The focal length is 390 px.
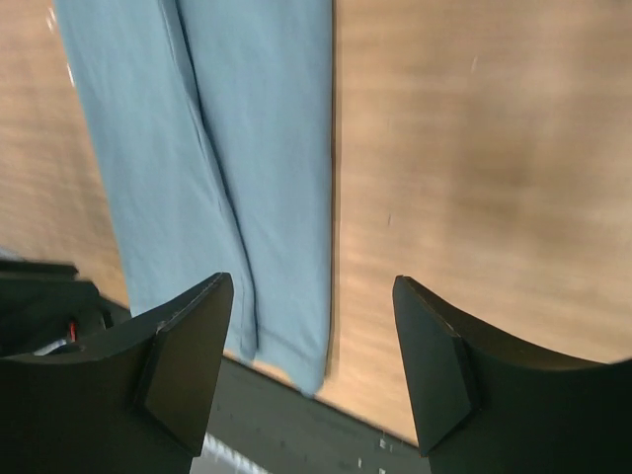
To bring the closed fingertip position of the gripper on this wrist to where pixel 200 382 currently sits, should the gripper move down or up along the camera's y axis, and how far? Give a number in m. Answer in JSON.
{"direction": "down", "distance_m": 0.024}

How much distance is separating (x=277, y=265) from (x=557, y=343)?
16.5cm

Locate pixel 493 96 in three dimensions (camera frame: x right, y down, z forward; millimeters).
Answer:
(74, -59, 162)

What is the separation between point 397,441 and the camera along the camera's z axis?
25.4 cm

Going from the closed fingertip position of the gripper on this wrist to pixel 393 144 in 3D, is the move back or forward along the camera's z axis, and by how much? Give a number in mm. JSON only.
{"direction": "forward", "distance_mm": 43}

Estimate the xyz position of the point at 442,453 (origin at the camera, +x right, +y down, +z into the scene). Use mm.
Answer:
(30, 51, 91)

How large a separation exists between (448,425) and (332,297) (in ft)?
0.531

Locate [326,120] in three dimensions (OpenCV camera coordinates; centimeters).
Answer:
(0.5, -6.1, 20.6)

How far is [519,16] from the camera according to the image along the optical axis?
0.148m

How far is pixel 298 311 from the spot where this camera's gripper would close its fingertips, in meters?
0.121

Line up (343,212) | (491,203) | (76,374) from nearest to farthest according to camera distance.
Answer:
(76,374)
(491,203)
(343,212)

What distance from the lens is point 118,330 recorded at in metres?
0.088

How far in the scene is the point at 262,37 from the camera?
0.212 m

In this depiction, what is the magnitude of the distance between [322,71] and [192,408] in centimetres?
16.7

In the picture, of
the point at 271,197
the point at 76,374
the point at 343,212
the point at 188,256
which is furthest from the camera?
the point at 188,256

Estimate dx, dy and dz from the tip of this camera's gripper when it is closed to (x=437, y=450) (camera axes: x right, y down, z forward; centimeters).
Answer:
(3.2, 3.4, -5.6)

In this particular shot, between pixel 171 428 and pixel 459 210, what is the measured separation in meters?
0.151

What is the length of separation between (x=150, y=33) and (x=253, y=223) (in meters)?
0.145

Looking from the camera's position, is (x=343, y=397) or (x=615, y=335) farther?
(x=343, y=397)

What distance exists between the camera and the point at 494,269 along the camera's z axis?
0.185 m

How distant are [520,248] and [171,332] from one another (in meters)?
0.155

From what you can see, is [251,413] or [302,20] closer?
[302,20]

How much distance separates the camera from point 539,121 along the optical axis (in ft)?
0.511

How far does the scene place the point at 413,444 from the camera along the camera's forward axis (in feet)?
0.818

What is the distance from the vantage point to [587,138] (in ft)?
0.489

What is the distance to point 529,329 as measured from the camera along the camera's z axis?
0.185 meters

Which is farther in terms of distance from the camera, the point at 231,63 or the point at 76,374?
the point at 231,63
